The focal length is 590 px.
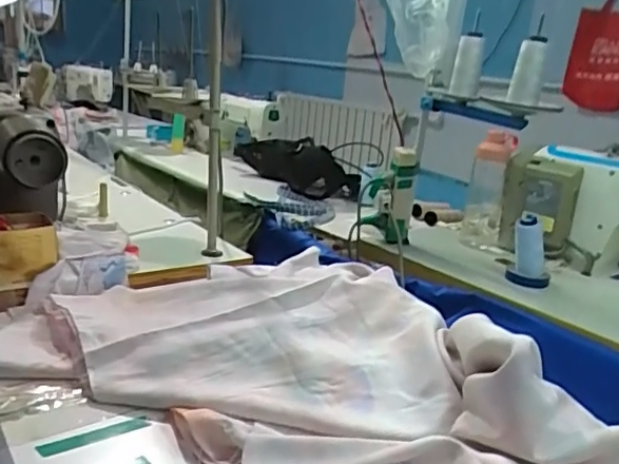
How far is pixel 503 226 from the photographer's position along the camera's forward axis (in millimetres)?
1309

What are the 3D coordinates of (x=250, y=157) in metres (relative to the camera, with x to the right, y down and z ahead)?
(-0.203, -0.256, 2.038)

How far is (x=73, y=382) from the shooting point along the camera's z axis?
62.5 centimetres

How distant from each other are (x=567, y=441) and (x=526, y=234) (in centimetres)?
54.0

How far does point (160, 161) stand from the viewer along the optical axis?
2.09 m

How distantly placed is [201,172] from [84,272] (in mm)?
1068

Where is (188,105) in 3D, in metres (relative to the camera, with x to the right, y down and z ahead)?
(-0.213, -0.221, 1.040)

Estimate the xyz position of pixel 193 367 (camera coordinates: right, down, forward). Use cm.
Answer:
(-12.7, 14.8, 64.7)

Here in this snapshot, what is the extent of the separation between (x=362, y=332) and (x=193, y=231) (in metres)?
0.55

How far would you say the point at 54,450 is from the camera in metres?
0.53

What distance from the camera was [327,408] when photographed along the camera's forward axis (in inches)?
24.35

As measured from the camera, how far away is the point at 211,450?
532 mm

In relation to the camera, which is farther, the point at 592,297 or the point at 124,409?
the point at 592,297

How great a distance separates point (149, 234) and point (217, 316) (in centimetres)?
49.5

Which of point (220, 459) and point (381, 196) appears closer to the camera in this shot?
point (220, 459)

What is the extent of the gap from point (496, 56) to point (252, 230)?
735mm

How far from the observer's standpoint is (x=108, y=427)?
0.57 meters

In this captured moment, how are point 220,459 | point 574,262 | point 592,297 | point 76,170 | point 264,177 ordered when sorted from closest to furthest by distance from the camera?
point 220,459 < point 592,297 < point 574,262 < point 76,170 < point 264,177

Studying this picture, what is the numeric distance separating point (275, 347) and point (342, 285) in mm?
153

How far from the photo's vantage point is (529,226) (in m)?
1.02

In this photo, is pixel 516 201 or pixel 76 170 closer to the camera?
pixel 516 201

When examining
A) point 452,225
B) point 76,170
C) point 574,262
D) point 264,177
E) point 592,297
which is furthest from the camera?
point 264,177

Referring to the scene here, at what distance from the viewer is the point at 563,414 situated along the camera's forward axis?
617 mm
